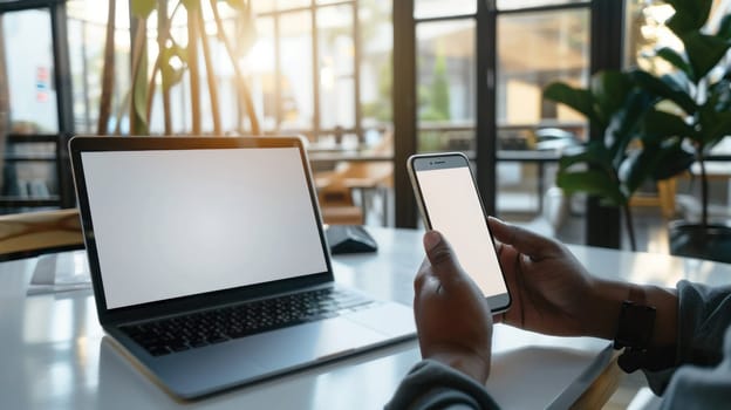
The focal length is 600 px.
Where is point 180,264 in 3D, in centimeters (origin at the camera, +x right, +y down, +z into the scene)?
(-24, 8, 76)

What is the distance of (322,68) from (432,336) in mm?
4850

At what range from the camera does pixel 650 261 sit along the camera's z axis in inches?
42.0

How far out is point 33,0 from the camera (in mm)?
3221

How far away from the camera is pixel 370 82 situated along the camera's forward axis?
18.2 ft

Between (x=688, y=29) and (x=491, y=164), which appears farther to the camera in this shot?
(x=491, y=164)

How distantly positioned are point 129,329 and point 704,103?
205cm

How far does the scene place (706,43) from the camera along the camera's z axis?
196 centimetres

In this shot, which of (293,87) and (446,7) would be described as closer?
(446,7)

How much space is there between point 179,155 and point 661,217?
315 cm

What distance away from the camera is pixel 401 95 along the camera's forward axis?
3.25 metres

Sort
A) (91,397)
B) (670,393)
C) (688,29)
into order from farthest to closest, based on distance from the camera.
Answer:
(688,29), (91,397), (670,393)

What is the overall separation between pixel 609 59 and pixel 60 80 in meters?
2.94

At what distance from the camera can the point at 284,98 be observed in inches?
229

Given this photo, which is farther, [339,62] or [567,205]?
[339,62]

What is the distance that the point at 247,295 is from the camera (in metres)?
0.79

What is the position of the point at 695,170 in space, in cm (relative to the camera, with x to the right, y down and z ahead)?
(162, -17, 293)

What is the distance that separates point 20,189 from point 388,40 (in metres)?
2.28

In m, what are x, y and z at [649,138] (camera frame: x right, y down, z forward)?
(1.04, -0.24, 2.18)

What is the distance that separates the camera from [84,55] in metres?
3.41

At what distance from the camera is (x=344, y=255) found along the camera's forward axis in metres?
1.14

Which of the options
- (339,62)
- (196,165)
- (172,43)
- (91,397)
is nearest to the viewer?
(91,397)

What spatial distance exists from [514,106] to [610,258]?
222 cm
